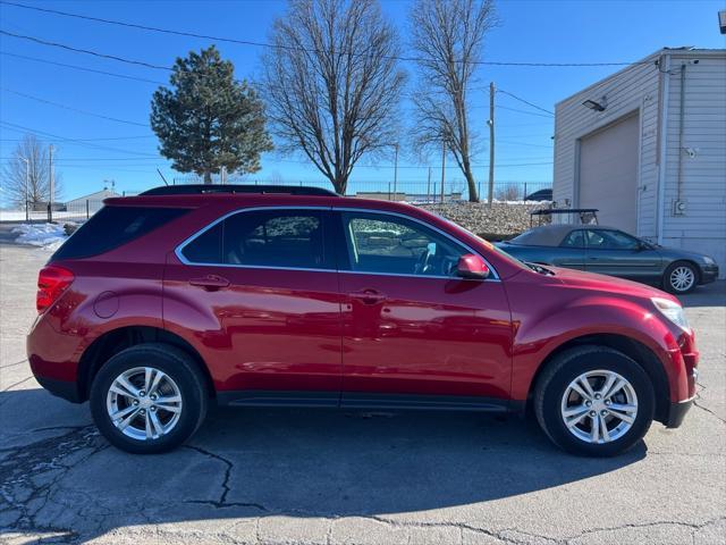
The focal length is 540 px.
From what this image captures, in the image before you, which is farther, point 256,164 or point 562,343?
point 256,164

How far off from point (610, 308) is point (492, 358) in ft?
2.87

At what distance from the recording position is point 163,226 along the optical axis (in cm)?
385

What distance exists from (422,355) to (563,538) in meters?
1.33

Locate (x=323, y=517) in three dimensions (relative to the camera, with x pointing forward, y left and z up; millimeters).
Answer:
(3021, 220, -1375)

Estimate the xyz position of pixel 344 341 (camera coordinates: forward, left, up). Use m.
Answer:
(3.63, 0.13, -0.46)

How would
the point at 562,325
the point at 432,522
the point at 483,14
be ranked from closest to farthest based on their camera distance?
the point at 432,522 < the point at 562,325 < the point at 483,14

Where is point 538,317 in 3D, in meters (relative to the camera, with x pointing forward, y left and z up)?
(3.62, -1.18, -0.30)

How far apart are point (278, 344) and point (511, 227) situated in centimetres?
2287

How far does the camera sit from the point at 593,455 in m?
3.71

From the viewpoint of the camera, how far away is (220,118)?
27.4 m

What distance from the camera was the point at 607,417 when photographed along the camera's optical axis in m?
3.71

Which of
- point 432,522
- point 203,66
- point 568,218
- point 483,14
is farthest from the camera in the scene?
point 483,14

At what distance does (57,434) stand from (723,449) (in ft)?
16.4

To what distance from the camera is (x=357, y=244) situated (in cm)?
387

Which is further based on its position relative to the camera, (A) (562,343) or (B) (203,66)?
(B) (203,66)

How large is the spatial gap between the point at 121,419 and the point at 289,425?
1.26 m

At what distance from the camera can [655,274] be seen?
1107 cm

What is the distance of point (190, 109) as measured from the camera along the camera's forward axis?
26.6m

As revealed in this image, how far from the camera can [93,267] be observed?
376cm

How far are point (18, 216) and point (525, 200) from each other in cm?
4555

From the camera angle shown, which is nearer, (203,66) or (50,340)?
(50,340)

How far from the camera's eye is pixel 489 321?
142 inches
